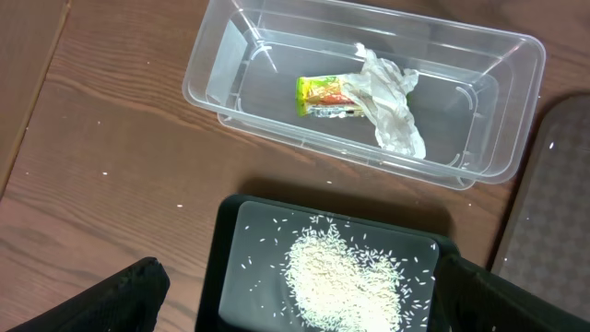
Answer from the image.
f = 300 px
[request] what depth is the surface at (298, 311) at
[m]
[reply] 0.36 metres
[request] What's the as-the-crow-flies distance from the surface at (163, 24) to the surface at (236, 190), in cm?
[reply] 27 centimetres
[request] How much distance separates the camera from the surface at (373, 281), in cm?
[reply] 35 centimetres
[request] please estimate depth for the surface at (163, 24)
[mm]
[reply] 443 millimetres
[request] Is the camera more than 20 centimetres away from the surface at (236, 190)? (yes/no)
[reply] yes
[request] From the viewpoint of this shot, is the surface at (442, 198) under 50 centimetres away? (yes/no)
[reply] yes
